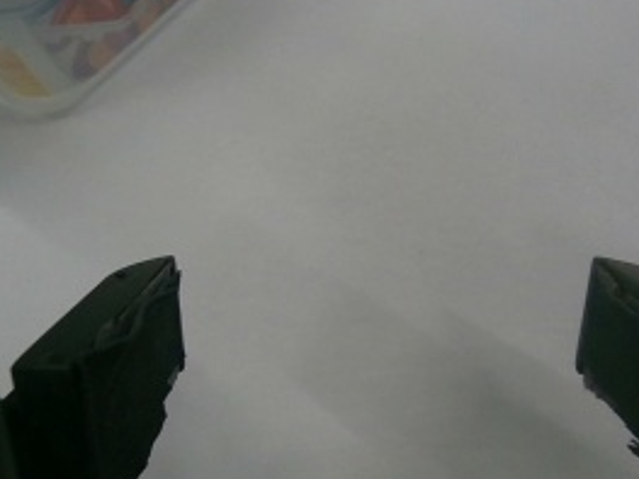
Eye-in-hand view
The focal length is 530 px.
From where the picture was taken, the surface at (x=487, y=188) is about 15.1 cm away.
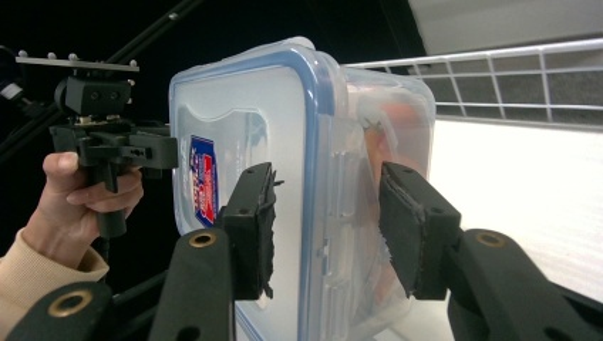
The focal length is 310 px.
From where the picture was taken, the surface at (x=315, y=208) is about 9.3 cm away.
